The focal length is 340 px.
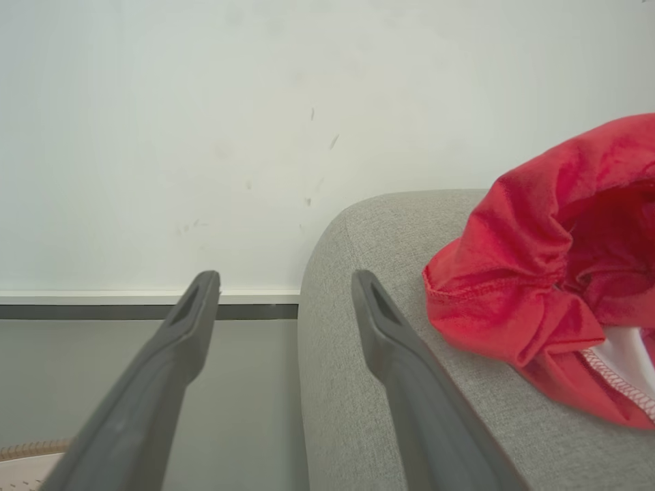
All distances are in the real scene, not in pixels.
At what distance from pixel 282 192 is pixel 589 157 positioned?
40.1 cm

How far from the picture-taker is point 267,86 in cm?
42.8

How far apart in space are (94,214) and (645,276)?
1.988ft

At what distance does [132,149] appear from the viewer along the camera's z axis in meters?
0.44

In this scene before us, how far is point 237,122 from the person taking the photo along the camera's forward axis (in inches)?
17.53

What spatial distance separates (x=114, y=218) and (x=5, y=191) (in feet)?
0.52

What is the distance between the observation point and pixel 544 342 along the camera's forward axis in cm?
16.3

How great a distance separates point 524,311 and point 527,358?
0.074 ft

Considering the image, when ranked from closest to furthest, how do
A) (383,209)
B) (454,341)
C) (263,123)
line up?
(454,341)
(383,209)
(263,123)

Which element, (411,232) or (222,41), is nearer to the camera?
(411,232)

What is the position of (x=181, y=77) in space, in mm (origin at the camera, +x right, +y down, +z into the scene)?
(-181, -210, 410)

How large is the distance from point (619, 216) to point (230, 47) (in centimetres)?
41.3

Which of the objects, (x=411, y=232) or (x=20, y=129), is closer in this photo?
(x=411, y=232)

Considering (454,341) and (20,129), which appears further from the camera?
(20,129)

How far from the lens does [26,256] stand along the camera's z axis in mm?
502

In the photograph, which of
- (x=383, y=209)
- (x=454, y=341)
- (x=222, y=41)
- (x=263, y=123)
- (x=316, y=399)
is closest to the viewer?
(x=454, y=341)

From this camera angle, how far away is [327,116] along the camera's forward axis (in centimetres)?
45.5

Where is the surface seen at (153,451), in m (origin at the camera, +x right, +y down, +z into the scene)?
(-0.035, 0.041, 0.060)

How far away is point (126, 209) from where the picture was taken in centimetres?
48.4

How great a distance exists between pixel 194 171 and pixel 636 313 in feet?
1.57

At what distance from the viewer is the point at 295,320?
62.8 centimetres

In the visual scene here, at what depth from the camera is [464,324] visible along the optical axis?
175 mm

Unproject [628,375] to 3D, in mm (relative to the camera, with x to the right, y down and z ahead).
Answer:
(137, 59, 152)
